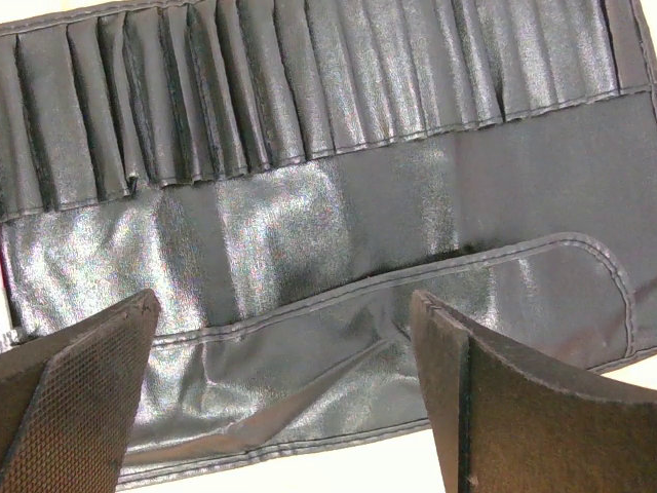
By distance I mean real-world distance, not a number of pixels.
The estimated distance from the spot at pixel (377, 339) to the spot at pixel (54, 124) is 7.1 inches.
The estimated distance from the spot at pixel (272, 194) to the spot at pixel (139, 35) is 3.8 inches.
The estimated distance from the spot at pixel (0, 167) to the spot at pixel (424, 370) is 8.0 inches.
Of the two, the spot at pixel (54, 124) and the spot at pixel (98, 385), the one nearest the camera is the spot at pixel (98, 385).
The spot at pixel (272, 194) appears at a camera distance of 8.0 inches.
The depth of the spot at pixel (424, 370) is 5.2 inches.
